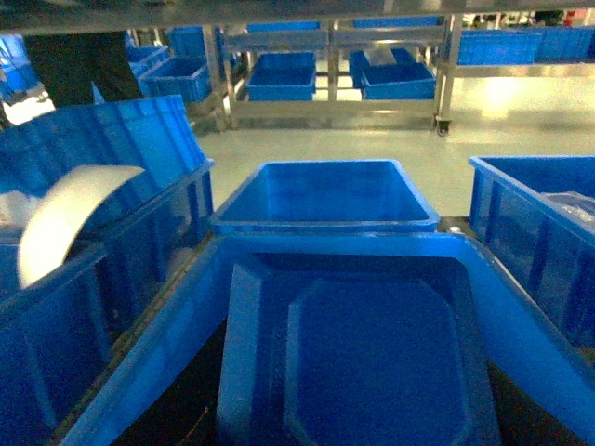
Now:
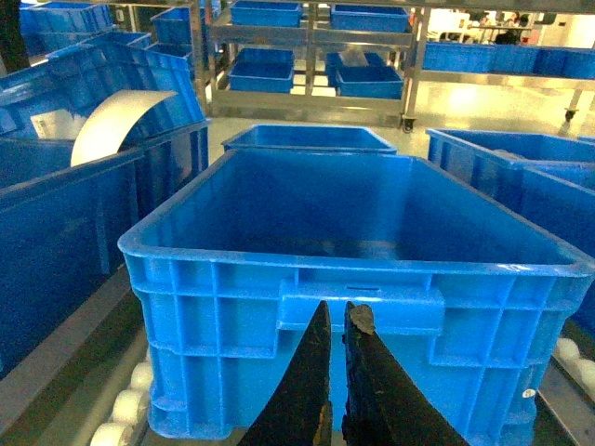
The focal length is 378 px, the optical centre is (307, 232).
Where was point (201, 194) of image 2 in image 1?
[139, 383]
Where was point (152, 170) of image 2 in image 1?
[126, 257]
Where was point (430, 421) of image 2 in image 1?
on the gripper
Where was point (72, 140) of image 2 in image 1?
[24, 232]
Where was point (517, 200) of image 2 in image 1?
out of view
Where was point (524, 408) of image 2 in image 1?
out of view
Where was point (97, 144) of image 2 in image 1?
[42, 249]
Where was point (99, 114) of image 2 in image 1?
[45, 208]
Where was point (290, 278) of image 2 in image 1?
out of view
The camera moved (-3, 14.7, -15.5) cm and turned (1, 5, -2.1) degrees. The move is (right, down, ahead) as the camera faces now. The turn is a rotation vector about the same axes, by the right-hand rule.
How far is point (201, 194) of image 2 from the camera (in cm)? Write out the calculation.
In image 1: (139, 383)
Lens distortion: small
Corrected for the turn = (139, 383) rotated by (-1, -5, 2.1) degrees = (90, 391)
Disparity in y = 391 − 194 = 197 px
Pixels from centre = 391 − 232 = 159 px
Depth = (focal length × move down − pixels from centre × move ahead) ÷ disparity = (378 × 14.7 − 159 × (-15.5)) ÷ 197 = (5556.6 − (-2464.5)) ÷ 197 = 8021.1 ÷ 197 = 40.7 cm
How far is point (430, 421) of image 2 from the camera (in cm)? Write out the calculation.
In image 1: it moves with the camera, so can't triangulate
Depth ≈ 6.2 cm
